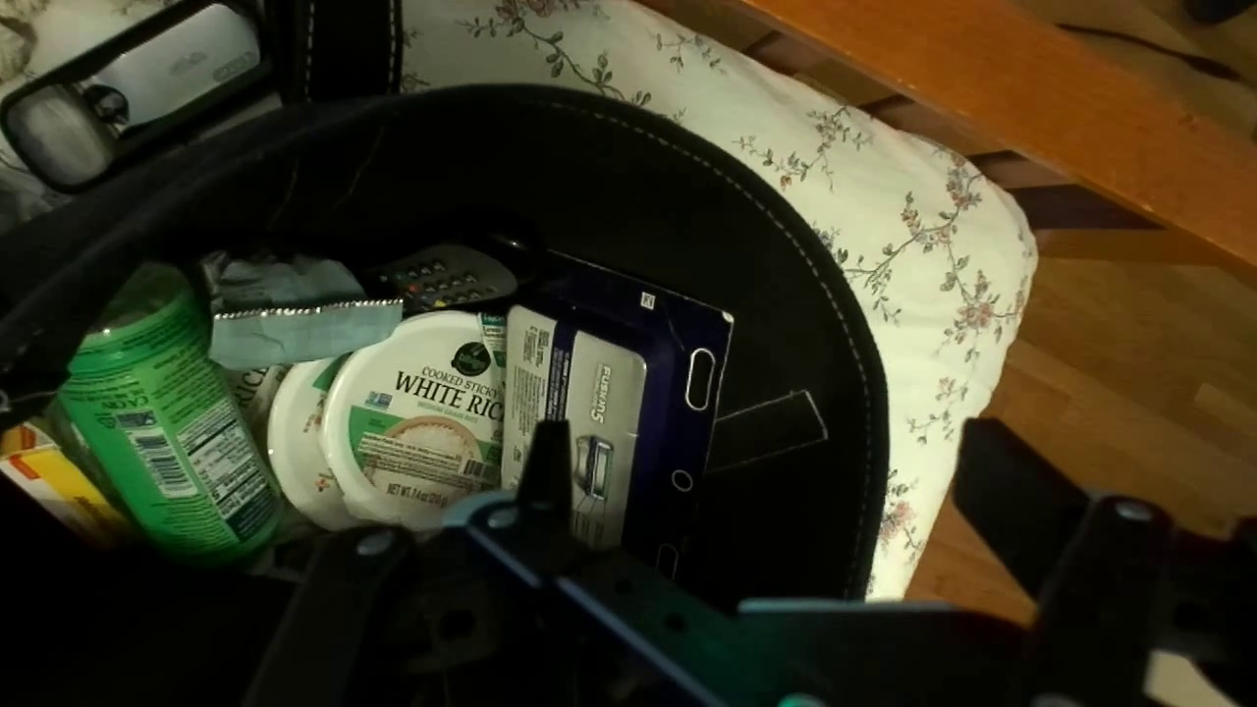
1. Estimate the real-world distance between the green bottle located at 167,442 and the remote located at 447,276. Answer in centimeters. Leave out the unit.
14.8
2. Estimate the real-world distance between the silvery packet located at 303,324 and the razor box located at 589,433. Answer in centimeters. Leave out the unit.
14.7
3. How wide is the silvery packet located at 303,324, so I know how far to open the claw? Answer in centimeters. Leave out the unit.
5.4
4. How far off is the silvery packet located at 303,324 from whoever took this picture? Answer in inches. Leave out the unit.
13.5
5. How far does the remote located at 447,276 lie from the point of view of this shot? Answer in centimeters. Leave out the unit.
36.5
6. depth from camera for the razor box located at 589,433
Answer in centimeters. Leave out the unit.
36.0
